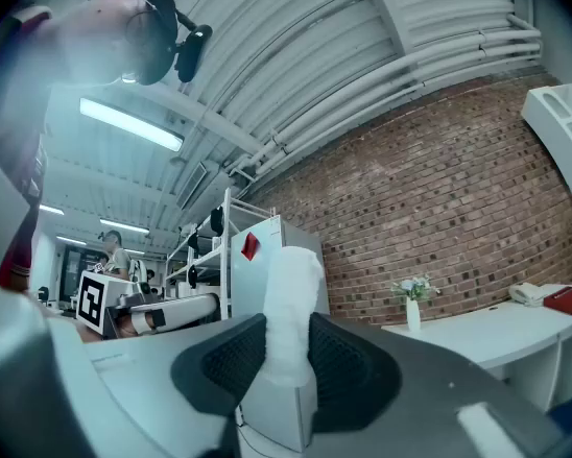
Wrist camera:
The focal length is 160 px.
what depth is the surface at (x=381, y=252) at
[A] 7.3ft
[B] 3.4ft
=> [B] 3.4ft
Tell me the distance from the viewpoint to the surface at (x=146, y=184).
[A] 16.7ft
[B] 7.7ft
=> [B] 7.7ft
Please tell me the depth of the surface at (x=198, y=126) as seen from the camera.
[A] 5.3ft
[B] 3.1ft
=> [A] 5.3ft
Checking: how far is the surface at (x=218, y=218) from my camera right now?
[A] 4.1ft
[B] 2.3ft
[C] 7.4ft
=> [A] 4.1ft
